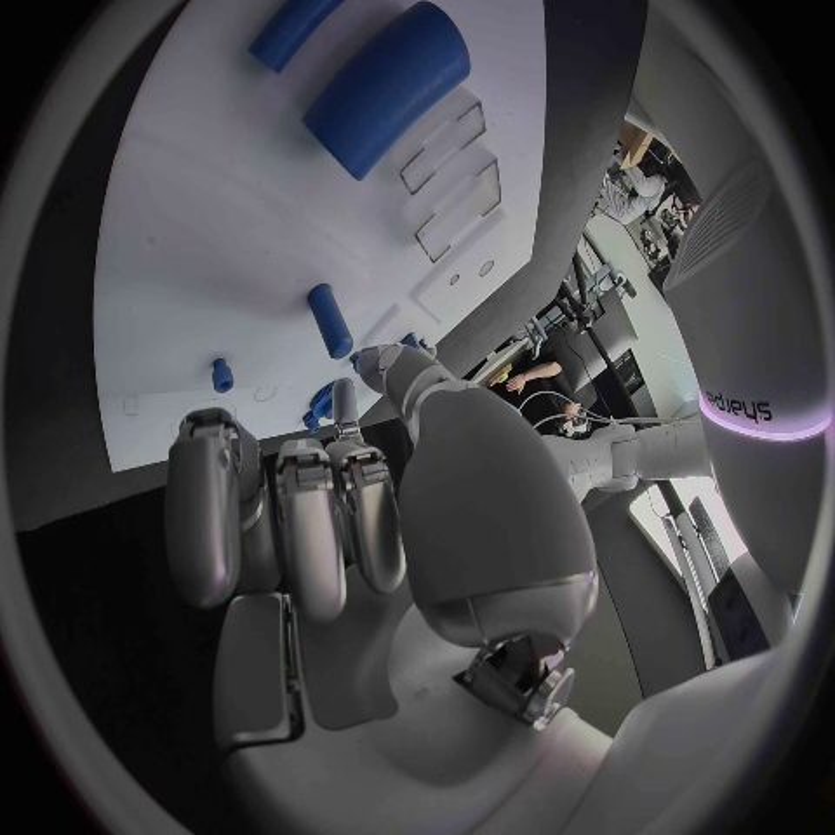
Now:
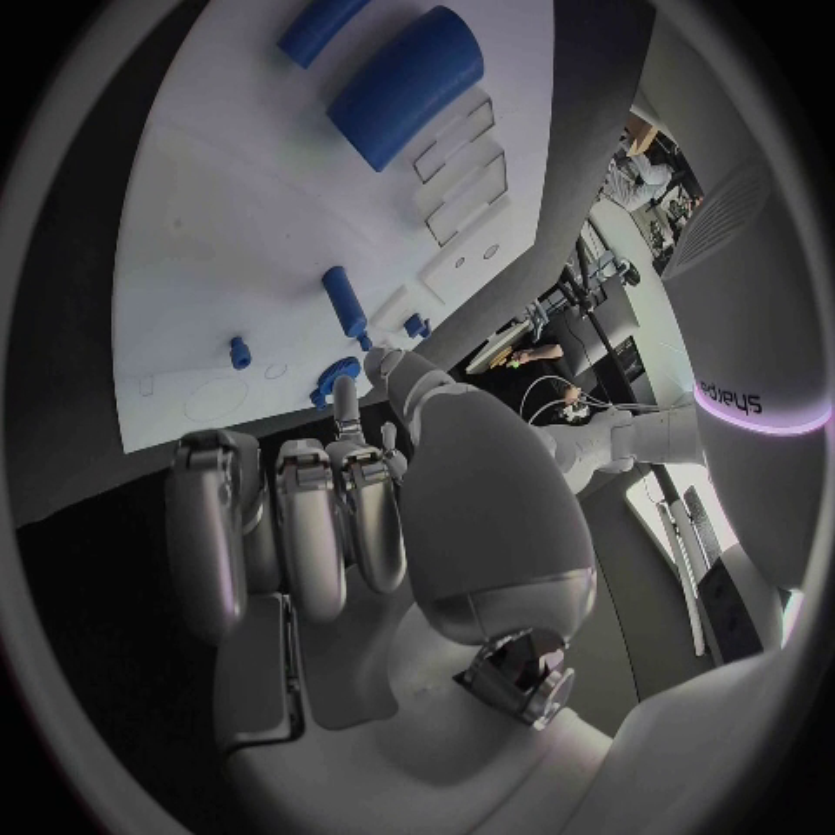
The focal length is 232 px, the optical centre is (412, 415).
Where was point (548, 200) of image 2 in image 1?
[544, 214]
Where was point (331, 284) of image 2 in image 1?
[316, 303]
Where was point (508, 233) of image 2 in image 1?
[504, 249]
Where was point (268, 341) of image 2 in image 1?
[254, 363]
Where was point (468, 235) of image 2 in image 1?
[462, 251]
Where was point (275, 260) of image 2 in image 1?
[256, 277]
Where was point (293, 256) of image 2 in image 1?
[275, 274]
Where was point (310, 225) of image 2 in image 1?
[292, 240]
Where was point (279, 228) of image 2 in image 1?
[258, 244]
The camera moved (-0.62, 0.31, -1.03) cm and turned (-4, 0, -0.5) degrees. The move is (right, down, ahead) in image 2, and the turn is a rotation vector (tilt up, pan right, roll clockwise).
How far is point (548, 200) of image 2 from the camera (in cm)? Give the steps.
Same point in image 1: (544, 214)
Lens distortion: too large to triangulate
Estimated depth ≈ 23.0 cm
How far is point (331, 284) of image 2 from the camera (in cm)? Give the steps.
Same point in image 1: (316, 303)
Lens distortion: too large to triangulate
Estimated depth ≈ 13.7 cm
